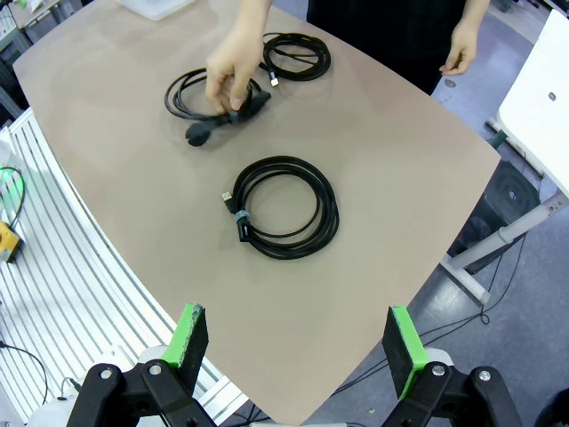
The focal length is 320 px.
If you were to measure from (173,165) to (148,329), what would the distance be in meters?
0.31

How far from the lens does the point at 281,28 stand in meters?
0.63

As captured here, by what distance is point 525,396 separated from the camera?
1.08 meters

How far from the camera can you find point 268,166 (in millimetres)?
486

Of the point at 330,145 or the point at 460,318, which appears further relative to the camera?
the point at 460,318

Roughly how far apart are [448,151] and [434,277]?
0.97 meters

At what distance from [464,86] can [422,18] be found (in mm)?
1529

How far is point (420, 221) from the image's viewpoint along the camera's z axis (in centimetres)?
46.5

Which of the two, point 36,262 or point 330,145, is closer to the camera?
point 330,145

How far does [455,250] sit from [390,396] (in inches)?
27.49

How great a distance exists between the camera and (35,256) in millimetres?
590

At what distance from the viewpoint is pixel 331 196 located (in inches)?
18.33

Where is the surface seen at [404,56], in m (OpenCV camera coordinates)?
(0.284, -0.389, 0.656)

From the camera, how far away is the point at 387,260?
0.45 meters

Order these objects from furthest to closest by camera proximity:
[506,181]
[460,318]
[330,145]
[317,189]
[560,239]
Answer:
[560,239] → [460,318] → [506,181] → [330,145] → [317,189]

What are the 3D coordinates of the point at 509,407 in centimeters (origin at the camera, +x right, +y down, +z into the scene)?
(6.6, 5.5, 6.5)

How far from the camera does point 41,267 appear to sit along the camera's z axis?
58.1cm

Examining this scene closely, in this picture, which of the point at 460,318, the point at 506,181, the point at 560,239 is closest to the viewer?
the point at 506,181

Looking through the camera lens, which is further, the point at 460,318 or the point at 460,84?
the point at 460,84

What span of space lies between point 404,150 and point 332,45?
28.7 centimetres

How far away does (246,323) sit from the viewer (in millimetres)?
414

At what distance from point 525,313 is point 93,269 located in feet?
5.79

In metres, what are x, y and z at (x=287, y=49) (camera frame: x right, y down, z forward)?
(0.005, -0.354, 0.600)
